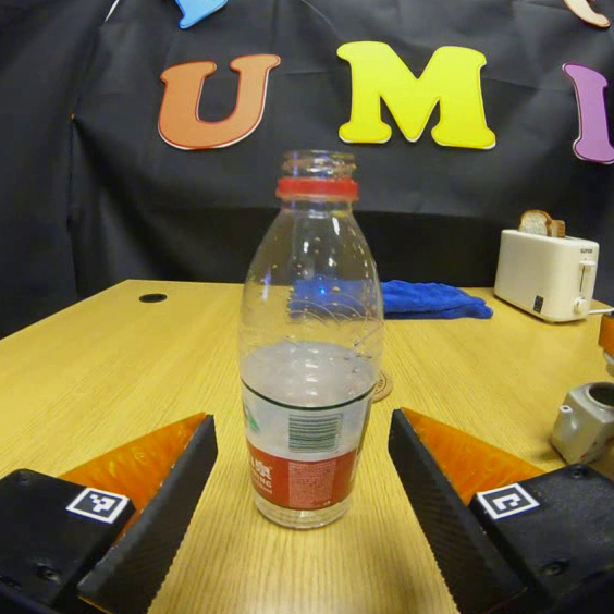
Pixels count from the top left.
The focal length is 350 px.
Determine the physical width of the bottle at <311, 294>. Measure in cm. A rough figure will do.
5
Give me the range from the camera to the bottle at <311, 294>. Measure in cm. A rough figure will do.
11
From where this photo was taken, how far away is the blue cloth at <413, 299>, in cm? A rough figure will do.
53
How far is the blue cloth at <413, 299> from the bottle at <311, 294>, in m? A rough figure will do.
0.45
